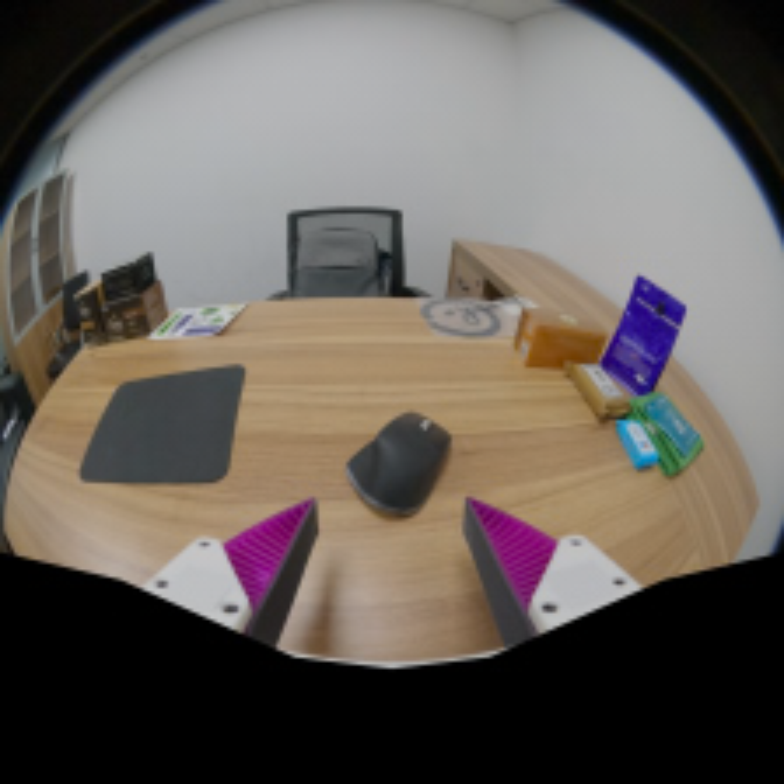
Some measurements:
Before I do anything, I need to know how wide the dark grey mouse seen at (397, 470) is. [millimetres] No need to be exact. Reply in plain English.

It measures about 62mm.

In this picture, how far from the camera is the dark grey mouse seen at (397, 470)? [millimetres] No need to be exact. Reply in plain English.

The camera is 252mm from the dark grey mouse seen at (397, 470).

